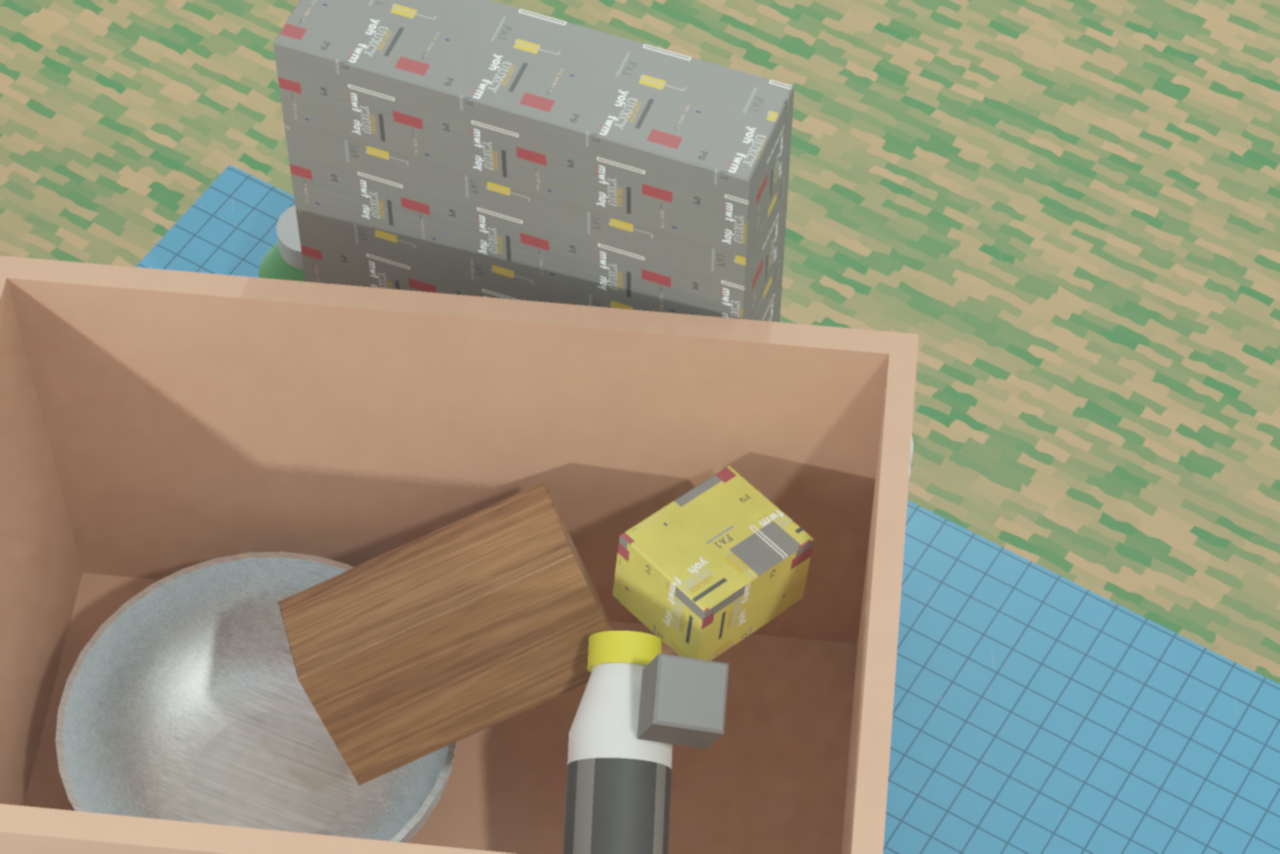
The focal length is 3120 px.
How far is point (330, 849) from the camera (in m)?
1.110
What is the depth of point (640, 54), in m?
1.221
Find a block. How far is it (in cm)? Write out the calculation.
Position in the image: (446, 634)
Edges: (309, 698), (587, 572)
Apparent span = sqrt((587 - 309)^2 + (698 - 572)^2) = 305 px
True span: about 12.5 cm
Depth = focal length * true span / apparent span = 3120 * 12.5 / 305 = 127.9 cm
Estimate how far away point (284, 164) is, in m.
2.393
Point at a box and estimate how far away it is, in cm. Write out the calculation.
Position in the image: (712, 566)
Edges: (637, 617), (786, 515)
Apparent span = sqrt((786 - 637)^2 + (617 - 515)^2) = 181 px
True span: about 7.4 cm
Depth = focal length * true span / apparent span = 3120 * 7.4 / 181 = 127.6 cm
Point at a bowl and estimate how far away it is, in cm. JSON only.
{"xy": [222, 714], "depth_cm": 138.8}
